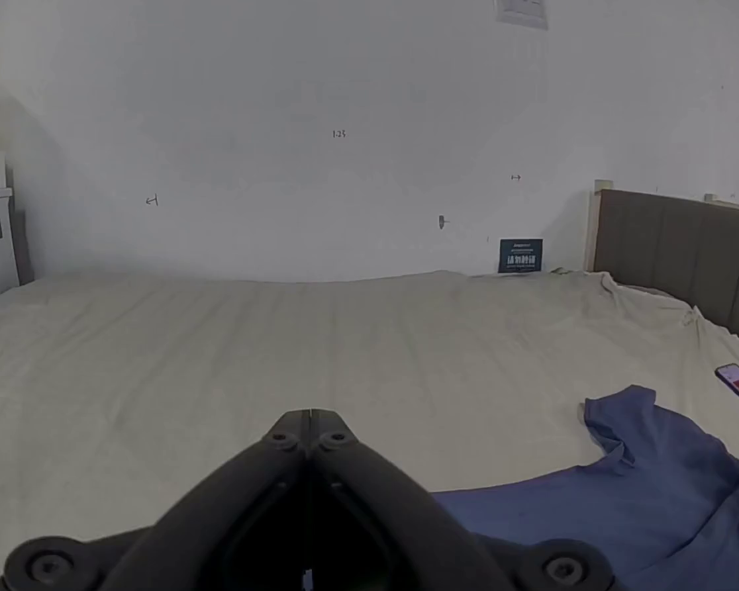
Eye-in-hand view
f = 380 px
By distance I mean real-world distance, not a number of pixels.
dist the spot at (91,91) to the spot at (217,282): 33.4 inches
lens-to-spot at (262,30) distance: 37.6 inches
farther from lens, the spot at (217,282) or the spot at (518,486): the spot at (217,282)
